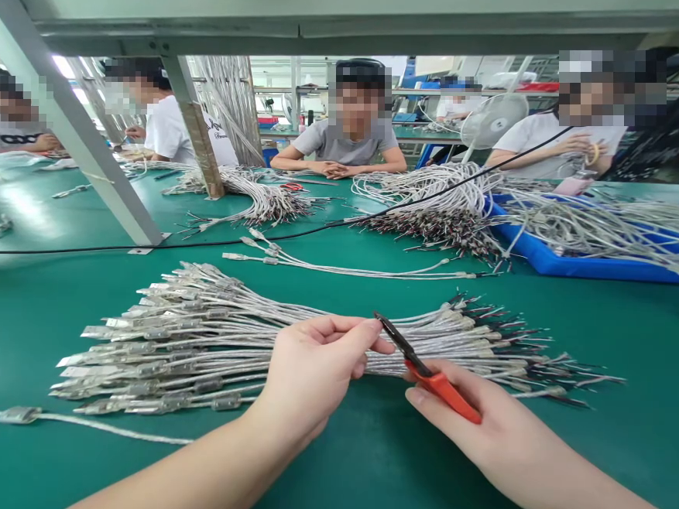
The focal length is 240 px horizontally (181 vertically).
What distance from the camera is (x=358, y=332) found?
0.661ft

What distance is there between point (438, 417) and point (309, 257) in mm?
414

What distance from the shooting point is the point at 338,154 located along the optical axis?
108.6 cm

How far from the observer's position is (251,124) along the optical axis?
1.624 m

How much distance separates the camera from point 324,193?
2.709ft

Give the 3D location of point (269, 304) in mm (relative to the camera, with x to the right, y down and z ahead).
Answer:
(-104, 99, 346)

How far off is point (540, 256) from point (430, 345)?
372 mm

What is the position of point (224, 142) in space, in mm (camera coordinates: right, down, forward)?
(-617, -796, 1215)

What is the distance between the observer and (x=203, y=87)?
146.6cm

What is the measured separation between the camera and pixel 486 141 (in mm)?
2038

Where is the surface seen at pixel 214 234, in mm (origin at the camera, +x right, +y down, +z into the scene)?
(-292, -63, 531)

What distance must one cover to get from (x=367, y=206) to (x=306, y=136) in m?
0.587

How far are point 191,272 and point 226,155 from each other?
1.231m

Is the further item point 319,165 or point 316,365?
point 319,165

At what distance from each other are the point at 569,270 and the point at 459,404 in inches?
18.27

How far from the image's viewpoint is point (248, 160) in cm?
190.9

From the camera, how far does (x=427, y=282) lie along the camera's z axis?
1.475ft

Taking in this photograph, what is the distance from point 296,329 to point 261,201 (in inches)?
22.42

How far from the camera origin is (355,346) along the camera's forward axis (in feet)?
0.614
